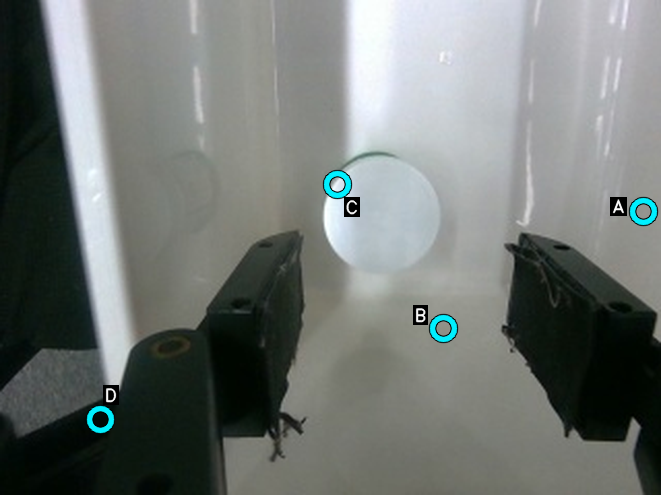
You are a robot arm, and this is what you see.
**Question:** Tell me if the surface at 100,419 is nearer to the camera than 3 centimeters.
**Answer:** no

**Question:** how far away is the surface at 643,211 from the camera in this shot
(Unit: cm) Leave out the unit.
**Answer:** 18.9

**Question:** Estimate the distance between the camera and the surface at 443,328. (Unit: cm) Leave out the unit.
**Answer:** 22.0

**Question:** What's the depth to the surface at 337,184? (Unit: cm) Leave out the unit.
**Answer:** 14.9

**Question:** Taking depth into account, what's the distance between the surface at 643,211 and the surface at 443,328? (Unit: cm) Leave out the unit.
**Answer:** 10.5

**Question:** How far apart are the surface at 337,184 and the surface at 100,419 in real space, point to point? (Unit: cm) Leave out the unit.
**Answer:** 9.8

